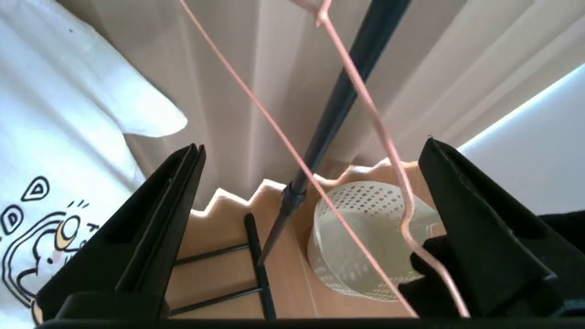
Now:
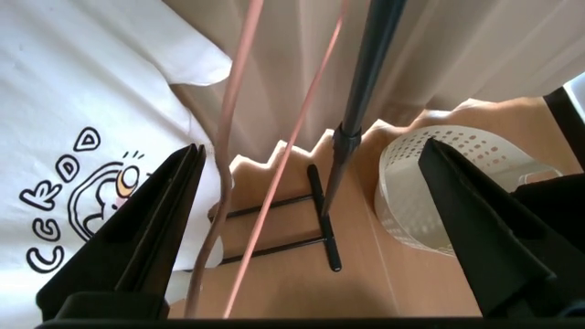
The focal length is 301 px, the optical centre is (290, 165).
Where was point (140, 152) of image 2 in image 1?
[85, 201]
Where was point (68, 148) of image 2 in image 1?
[16, 198]
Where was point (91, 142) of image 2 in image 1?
[40, 191]
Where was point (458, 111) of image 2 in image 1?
[377, 168]
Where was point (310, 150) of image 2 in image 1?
[248, 199]
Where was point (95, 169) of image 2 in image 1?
[38, 220]
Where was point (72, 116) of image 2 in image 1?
[27, 166]
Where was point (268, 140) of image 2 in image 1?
[208, 188]
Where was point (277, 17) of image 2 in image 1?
[231, 83]
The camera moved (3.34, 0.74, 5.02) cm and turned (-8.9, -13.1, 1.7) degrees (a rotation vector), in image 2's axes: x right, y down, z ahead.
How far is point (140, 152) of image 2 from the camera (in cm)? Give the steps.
Same point in image 1: (85, 201)
Lens distortion: small
Without the rotation = (85, 201) rotated by (8.9, 13.1, -1.7) degrees = (175, 157)
Shift in x = 175 - 140 = 35 px
Pixels from centre = 175 - 290 = -115 px
Depth = (focal length * move right - pixels from centre * move ahead) / shift = (301 * 3.34 - (-115) * 5.02) / 35 = (1005.34 - (-577.3)) / 35 = 1582.64 / 35 = 45.2 cm
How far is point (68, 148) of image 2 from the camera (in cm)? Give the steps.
Same point in image 1: (16, 198)
Lens distortion: small
Without the rotation = (16, 198) rotated by (8.9, 13.1, -1.7) degrees = (123, 155)
Shift in x = 123 - 68 = 55 px
Pixels from centre = 123 - 290 = -167 px
Depth = (focal length * move right - pixels from centre * move ahead) / shift = (301 * 3.34 - (-167) * 5.02) / 55 = (1005.34 - (-838.34)) / 55 = 1843.68 / 55 = 33.5 cm
